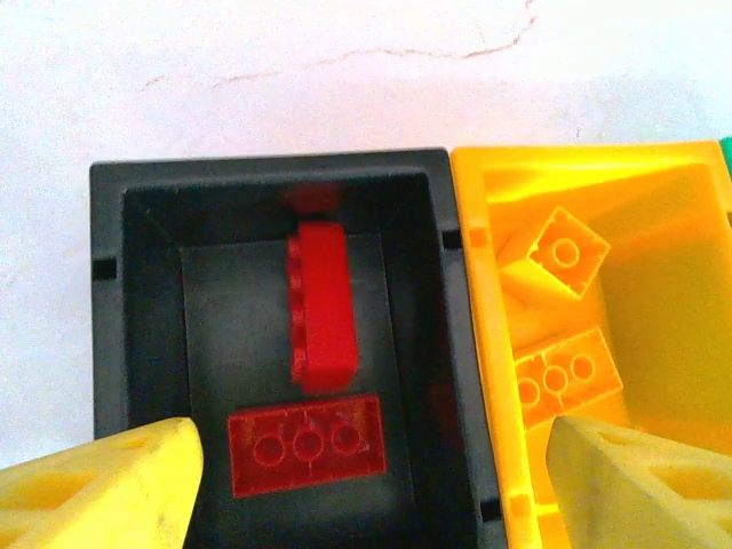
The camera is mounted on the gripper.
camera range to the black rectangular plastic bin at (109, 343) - 132 mm
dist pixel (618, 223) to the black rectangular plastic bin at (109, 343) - 233 mm
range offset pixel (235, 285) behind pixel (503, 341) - 62 mm
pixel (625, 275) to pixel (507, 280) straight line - 64 mm
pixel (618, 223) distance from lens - 230 mm
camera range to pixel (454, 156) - 162 mm
